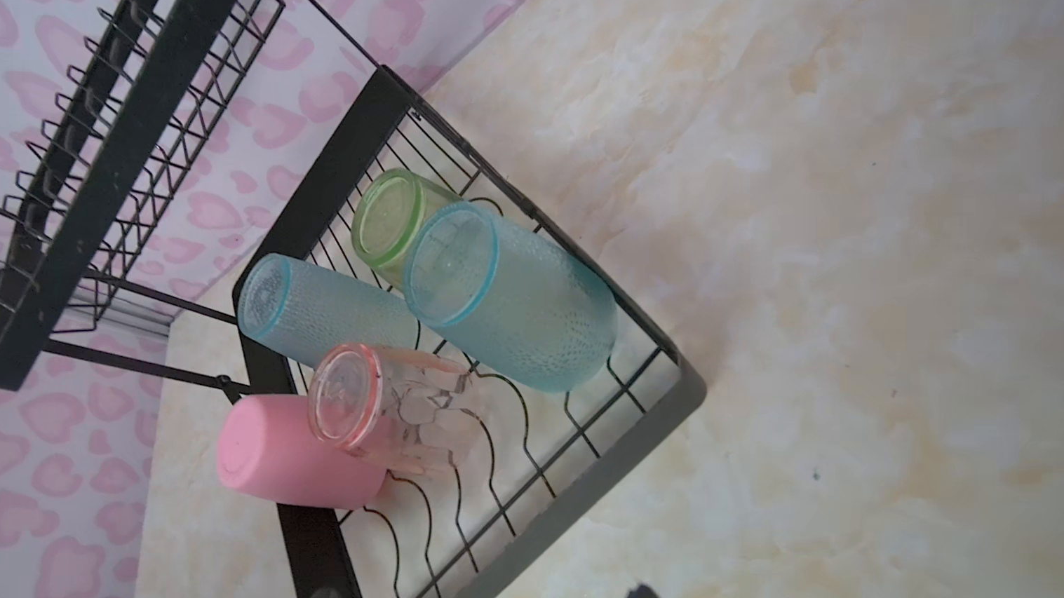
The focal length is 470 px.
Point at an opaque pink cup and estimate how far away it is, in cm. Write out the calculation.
Pixel: (277, 463)
Opposite edges: (221, 430), (385, 474)
Size in the image = √((385 − 221)² + (474 − 430)²) = 170 px
Physical size ≈ 11.9 cm
Distance from the camera = focal length × physical size ÷ size in the image = 470 × 11.9 ÷ 170 = 32.9 cm
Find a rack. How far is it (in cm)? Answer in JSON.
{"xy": [417, 557], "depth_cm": 33.8}
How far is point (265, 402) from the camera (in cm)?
31.7
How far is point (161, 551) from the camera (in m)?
0.619
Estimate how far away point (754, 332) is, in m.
0.263
